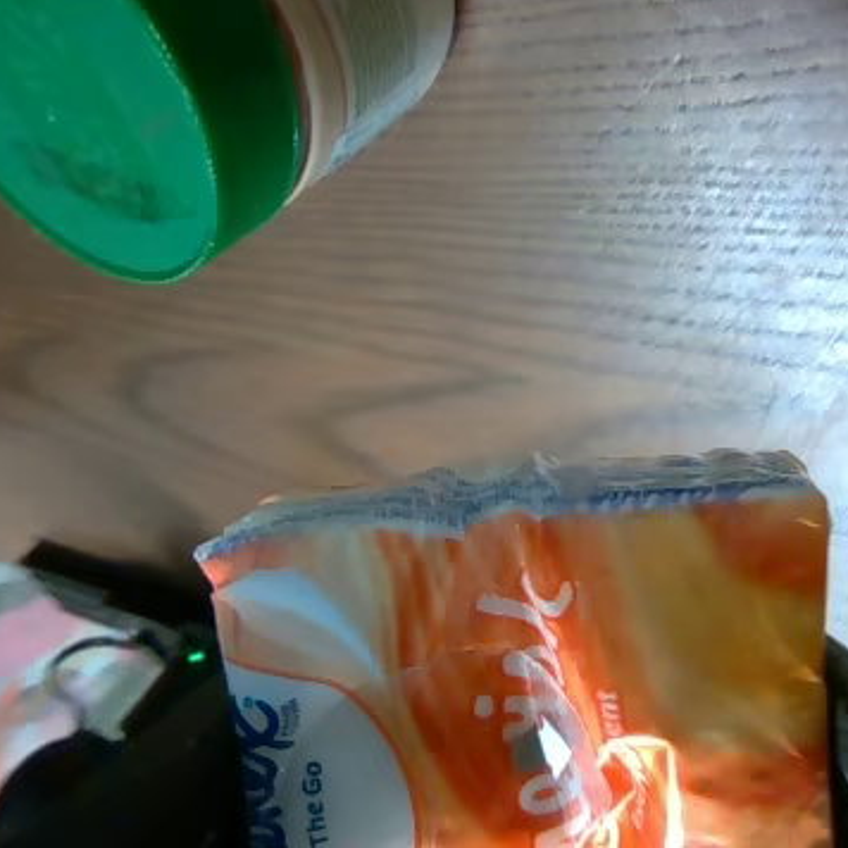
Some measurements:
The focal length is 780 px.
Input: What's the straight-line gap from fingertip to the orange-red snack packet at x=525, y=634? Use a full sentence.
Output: The separation between the fingertips and the orange-red snack packet at x=525, y=634 measures 2.2 centimeters.
